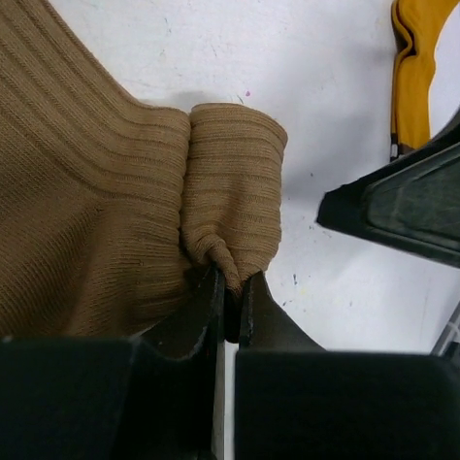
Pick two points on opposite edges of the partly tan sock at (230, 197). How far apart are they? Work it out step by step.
Actual size ≈ 3.6 cm
Edge pixels: (183, 195), (279, 201)
Size in the image = √((279 − 183)² + (201 − 195)²) = 96 px
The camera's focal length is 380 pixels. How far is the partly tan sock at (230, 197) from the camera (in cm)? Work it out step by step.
Distance from the camera = focal length × actual size / size in the image = 380 × 3.6 / 96 = 14.2 cm
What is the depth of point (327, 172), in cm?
24.4
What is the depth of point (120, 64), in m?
0.133
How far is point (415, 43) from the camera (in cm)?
32.1
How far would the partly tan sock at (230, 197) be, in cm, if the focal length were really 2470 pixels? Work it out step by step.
Distance from the camera = focal length × actual size / size in the image = 2470 × 3.6 / 96 = 92.6 cm
